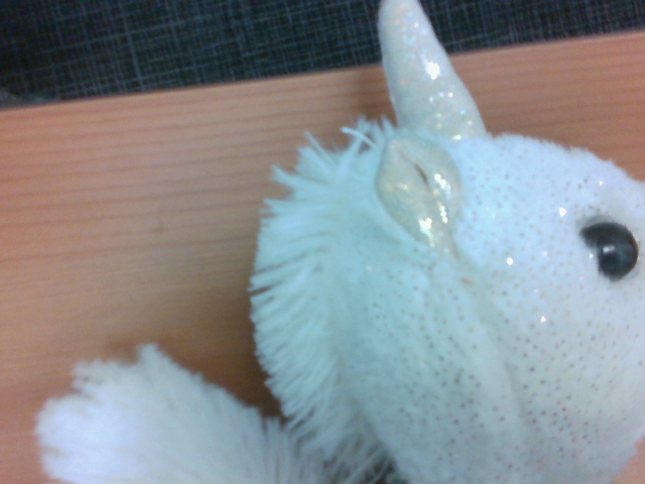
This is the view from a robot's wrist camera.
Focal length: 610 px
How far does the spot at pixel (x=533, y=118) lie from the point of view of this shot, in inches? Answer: roughly 5.9 in
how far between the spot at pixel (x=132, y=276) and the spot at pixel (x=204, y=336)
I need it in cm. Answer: roughly 2.2 cm
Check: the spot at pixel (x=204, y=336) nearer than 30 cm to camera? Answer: yes
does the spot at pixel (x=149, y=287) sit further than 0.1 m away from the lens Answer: yes
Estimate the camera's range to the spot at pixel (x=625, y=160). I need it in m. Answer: roughly 0.151 m
